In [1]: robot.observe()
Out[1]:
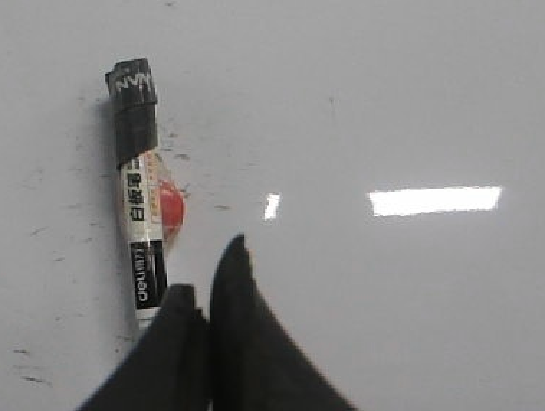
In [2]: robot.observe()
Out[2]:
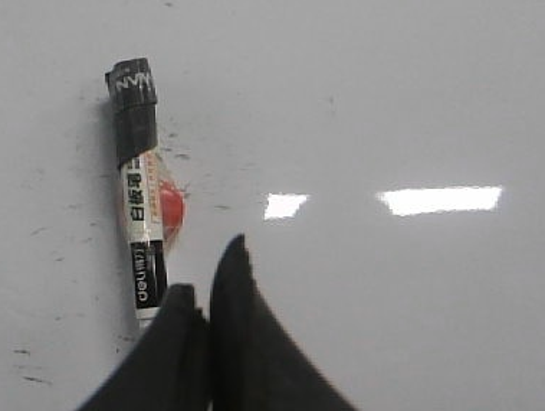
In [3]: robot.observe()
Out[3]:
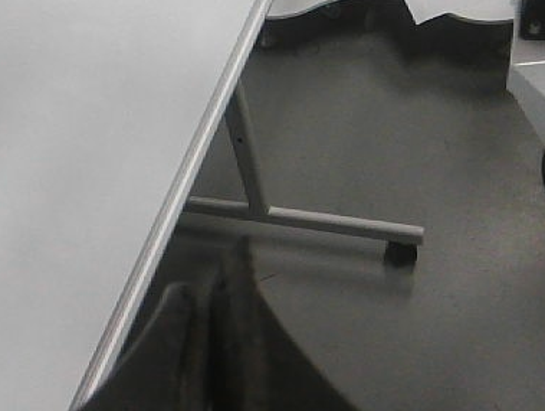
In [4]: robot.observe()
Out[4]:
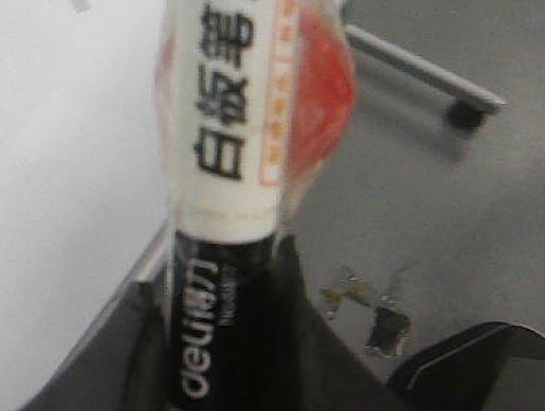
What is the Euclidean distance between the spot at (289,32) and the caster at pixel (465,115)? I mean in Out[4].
128.3 cm

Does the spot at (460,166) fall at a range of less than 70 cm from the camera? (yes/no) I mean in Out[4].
no

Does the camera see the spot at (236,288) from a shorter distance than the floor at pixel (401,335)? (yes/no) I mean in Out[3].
yes

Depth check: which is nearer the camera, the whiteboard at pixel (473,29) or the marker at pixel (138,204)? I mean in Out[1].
the marker

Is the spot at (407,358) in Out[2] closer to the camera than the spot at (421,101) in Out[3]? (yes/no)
yes

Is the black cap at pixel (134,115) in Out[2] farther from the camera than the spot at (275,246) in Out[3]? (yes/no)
no

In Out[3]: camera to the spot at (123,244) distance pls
49.0 cm

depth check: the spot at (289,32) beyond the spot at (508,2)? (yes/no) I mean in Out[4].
no

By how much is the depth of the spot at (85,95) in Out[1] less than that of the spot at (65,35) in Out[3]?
15.2 cm

